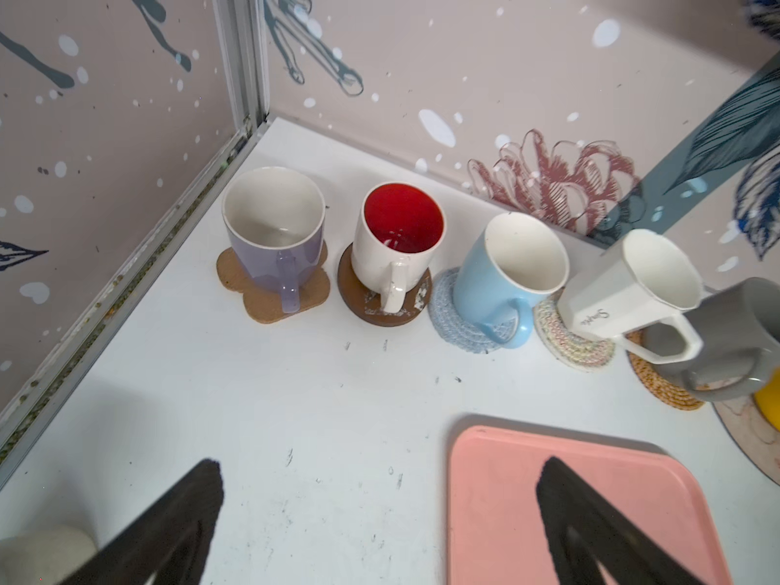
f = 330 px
gripper to the tan paw coaster at (260, 301): go left or go right? The answer is left.
please estimate depth for the tan paw coaster at (260, 301)
Report lengths in centimeters. A rough figure will do. Approximately 34 cm.
With depth held fixed, what translation aligns the gripper with the lavender cup at (273, 202), in centimeters? A rough figure will do. Adjust 10 cm to the left and 1 cm up.
In gripper-forward terms, how far away is the white cup at (400, 224) from the tips, in centimeters? A rough figure will do. 28 cm.
Distance from the jaw tips to the lavender cup at (273, 202) along the approach axis, in centimeters? A rough figure will do. About 27 cm, forward only.
Whether the white cup at (400, 224) is to the gripper's right. Write 1 for yes and 0 for no. 1
